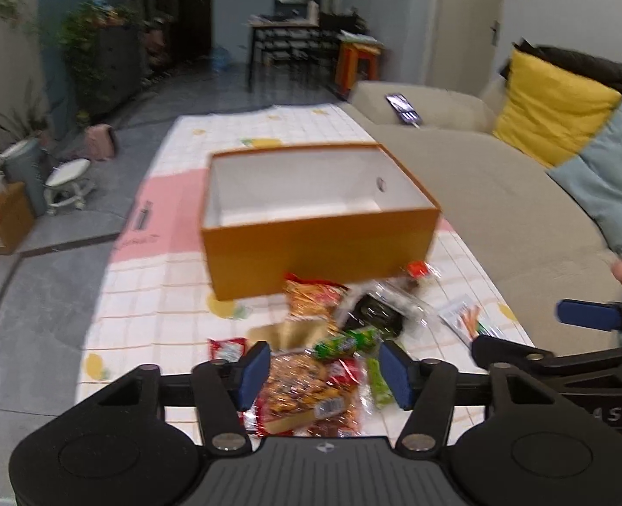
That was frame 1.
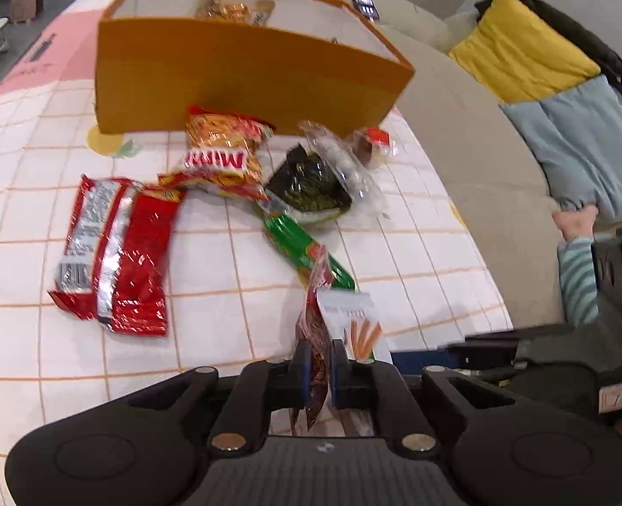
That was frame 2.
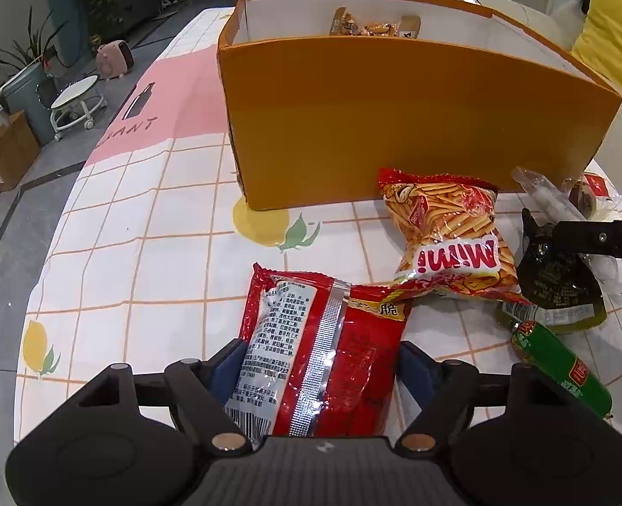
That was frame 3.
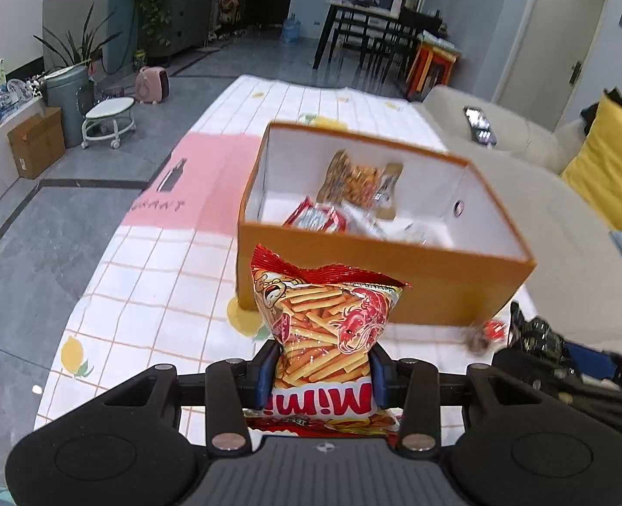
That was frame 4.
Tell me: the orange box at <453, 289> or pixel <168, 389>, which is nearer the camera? pixel <168, 389>
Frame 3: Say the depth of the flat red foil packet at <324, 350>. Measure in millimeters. 129
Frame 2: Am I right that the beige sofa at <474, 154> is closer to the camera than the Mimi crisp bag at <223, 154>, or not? no
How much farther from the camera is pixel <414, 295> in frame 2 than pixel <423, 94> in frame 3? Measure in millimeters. 125
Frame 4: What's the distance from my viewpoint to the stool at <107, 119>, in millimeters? 1170
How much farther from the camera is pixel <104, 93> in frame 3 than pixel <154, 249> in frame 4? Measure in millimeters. 976
